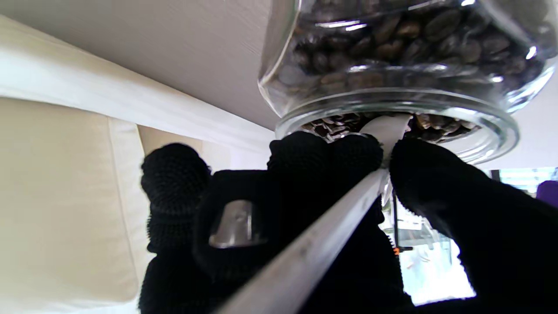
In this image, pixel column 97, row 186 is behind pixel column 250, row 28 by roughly 5.4cm.
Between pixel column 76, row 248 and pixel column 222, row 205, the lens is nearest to pixel column 222, row 205.
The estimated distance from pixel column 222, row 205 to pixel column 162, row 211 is 2.4cm.
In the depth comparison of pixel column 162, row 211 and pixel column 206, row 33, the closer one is pixel column 162, row 211.
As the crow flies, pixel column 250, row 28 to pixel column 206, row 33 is 4.6cm.
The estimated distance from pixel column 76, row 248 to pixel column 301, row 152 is 30.2cm.
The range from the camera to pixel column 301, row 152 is 7.2cm.
